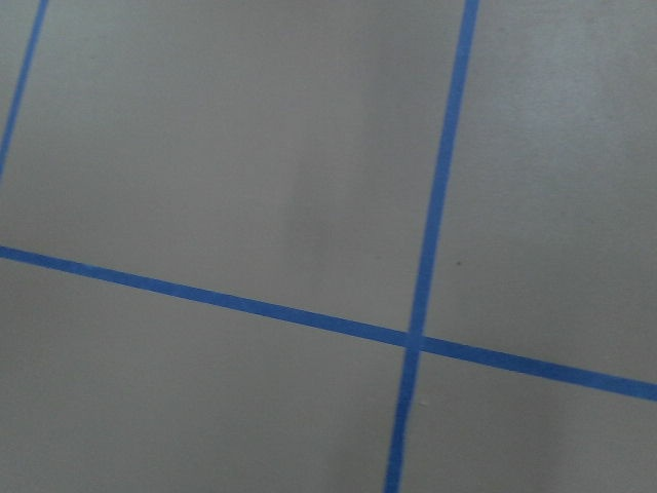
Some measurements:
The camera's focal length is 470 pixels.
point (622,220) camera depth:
29.5 cm.
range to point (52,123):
43.7 cm.
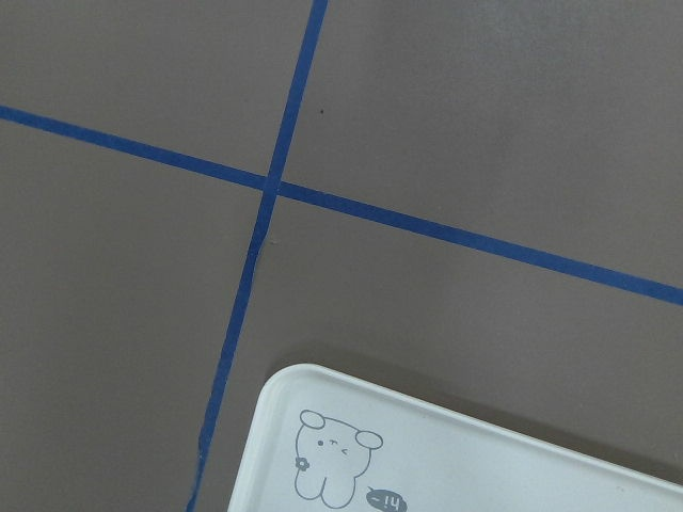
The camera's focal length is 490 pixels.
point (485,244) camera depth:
32.2 cm.
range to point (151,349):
36.4 cm.
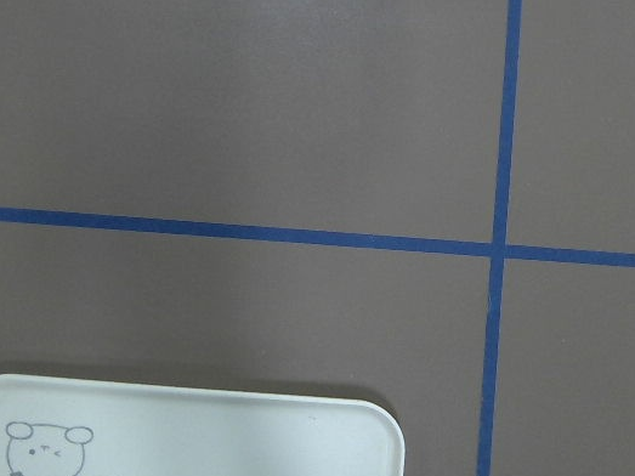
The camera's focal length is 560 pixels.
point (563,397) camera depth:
41.7 cm.
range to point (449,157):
41.2 cm.
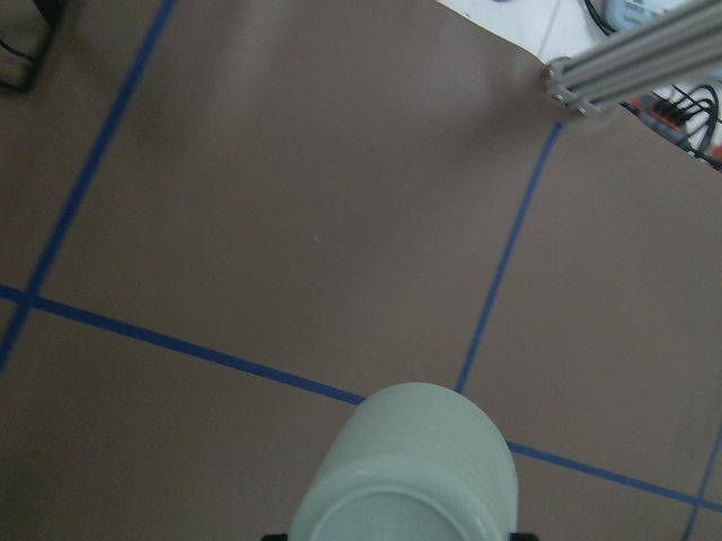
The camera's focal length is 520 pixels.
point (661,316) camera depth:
67.5 cm.
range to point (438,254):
55.4 cm.
